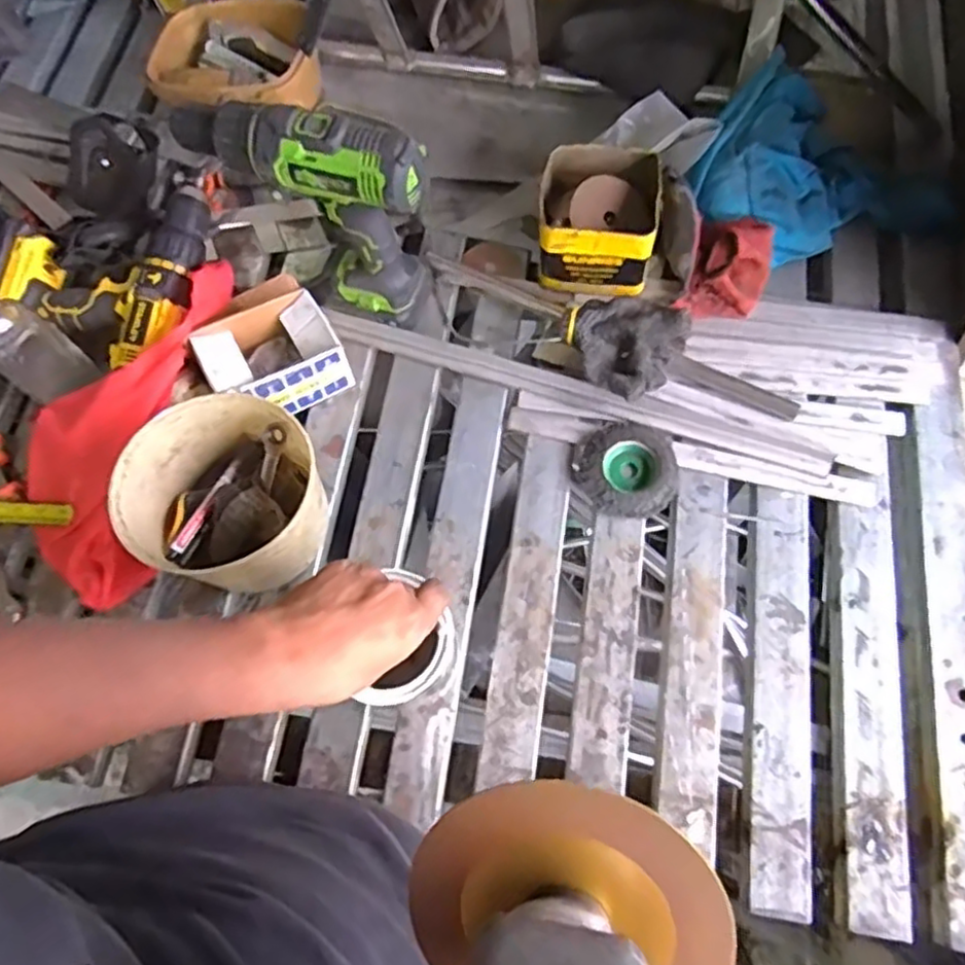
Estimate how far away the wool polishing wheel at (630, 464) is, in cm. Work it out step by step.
Edge pixels: (570, 470), (679, 470)
Physical span ≈ 10.6 cm
Span in pixels = 679 − 570 = 109 px
Focal length ≈ 710 px
Distance = focal length × physical span ÷ span in pixels = 710 × 10.6 ÷ 109 = 69.0 cm
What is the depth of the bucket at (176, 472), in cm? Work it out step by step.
Edge pixels: (107, 495), (327, 497)
Physical span ≈ 20.1 cm
Span in pixels = √((327 − 107)² + (497 − 495)²) = 220 px
Distance = focal length × physical span ÷ span in pixels = 710 × 20.1 ÷ 220 = 64.9 cm
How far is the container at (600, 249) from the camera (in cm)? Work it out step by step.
Edge pixels: (601, 145), (601, 295)
Physical span ≈ 15.8 cm
Span in pixels = 295 − 145 = 150 px
Distance = focal length × physical span ÷ span in pixels = 710 × 15.8 ÷ 150 = 74.8 cm
